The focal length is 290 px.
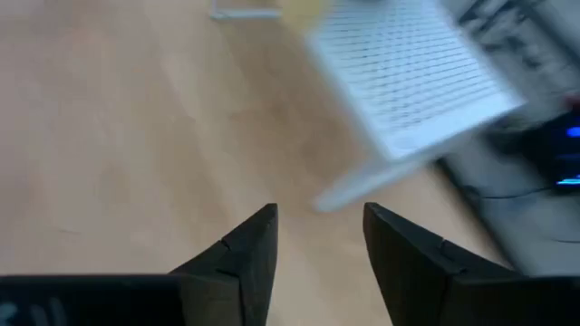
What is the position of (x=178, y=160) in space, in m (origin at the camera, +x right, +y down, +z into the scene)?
(-0.115, -0.004, 0.297)

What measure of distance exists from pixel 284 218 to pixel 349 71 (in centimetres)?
16.3

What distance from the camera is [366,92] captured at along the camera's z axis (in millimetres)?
240

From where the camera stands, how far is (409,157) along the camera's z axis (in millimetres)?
230

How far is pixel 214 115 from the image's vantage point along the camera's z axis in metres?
0.336

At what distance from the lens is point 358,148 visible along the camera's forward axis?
0.398 m

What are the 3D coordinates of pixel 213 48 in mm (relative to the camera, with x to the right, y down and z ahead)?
(-102, -152, 380)

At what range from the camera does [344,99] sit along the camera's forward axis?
0.228 m

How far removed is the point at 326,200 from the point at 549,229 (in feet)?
7.405

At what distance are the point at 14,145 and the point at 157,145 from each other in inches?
4.43

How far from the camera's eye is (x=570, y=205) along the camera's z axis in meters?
2.000

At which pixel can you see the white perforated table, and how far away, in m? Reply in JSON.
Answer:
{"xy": [408, 82], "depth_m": 0.269}

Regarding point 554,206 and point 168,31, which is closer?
point 168,31

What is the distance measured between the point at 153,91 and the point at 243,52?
13.6 cm

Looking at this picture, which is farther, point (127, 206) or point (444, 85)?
point (444, 85)

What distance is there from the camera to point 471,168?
191.0 cm

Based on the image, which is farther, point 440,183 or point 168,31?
point 440,183

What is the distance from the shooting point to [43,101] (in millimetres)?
273
